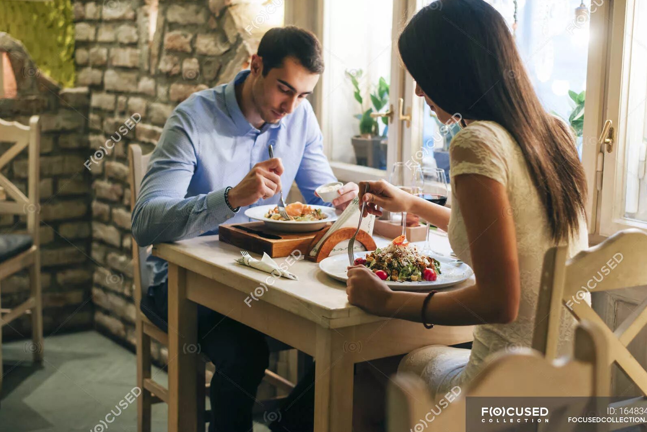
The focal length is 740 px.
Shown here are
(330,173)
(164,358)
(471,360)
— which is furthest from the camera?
(164,358)

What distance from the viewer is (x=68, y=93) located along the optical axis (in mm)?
3657

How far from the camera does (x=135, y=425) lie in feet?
9.01

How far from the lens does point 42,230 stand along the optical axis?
12.1ft

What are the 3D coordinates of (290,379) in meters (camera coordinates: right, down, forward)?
(-0.13, 0.65, 2.92)

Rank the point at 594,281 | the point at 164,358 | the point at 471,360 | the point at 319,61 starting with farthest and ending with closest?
the point at 164,358, the point at 319,61, the point at 471,360, the point at 594,281

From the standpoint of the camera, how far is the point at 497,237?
4.12 ft

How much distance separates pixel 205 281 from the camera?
1.85 meters

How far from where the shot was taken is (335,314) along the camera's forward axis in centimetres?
140

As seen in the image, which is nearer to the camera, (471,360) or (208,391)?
(471,360)

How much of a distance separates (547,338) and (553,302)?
0.10 meters

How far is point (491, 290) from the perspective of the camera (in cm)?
129

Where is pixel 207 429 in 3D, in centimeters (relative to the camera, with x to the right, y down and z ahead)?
(-44, 82, 282)

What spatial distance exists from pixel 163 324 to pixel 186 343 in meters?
0.28

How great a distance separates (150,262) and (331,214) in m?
0.59

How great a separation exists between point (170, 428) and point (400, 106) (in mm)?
1319

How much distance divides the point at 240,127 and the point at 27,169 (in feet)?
5.81

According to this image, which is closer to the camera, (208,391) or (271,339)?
(271,339)

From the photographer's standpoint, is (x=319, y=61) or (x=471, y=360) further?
(x=319, y=61)

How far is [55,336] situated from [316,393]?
8.53 feet

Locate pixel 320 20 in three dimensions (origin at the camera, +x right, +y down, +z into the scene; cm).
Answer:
(-1, -77, 290)

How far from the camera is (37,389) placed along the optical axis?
3055mm

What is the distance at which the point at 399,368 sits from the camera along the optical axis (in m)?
1.60
